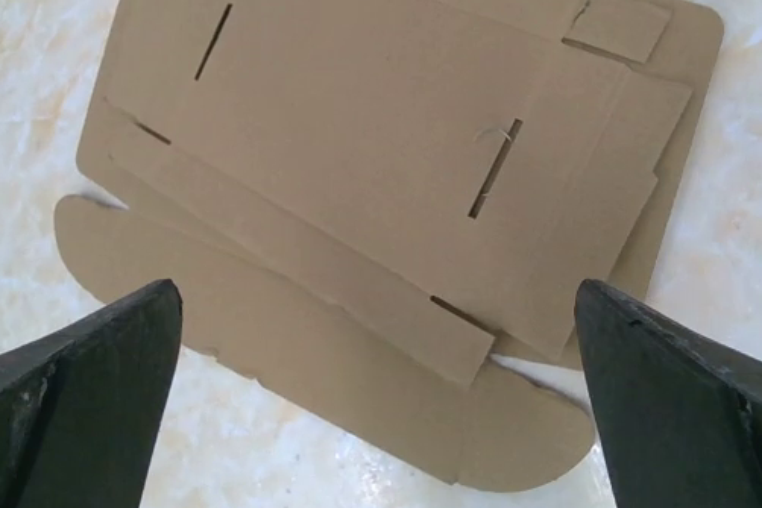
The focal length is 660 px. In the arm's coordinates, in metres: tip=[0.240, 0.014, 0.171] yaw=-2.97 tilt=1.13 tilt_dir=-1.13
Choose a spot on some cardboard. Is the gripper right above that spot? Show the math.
Cardboard: pixel (495, 435)
Where the gripper would land: (553, 306)
Offset right in the picture ~ -0.029 m
Offset up in the picture ~ -0.057 m
Picture right, in the arm's axes = (cos(yaw), sin(yaw)) = (cos(-2.97), sin(-2.97)) = (-0.985, -0.171)
Picture up, in the arm's axes = (-sin(yaw), cos(yaw)) = (0.171, -0.985)
Move = offset right * picture right + offset up * picture up = -0.029 * (-0.985, -0.171) + (-0.057) * (0.171, -0.985) = (0.019, 0.061) m
New position = tip + move = (0.240, 0.014) + (0.019, 0.061) = (0.259, 0.075) m
Distance to move = sqrt(0.019**2 + 0.061**2) = 0.064 m
Lined up (within 0.02 m)? 0.064 >= 0.02, so no
